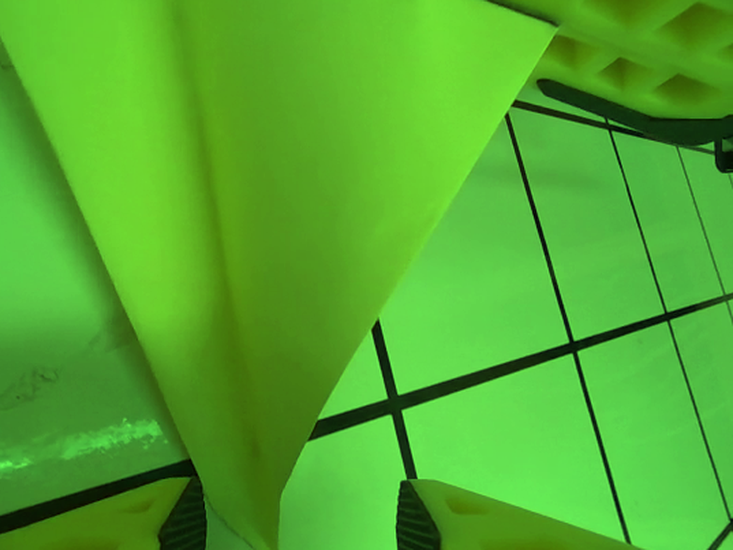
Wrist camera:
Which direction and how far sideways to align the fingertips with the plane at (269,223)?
6 mm left.
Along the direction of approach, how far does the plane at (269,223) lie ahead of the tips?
24 mm.
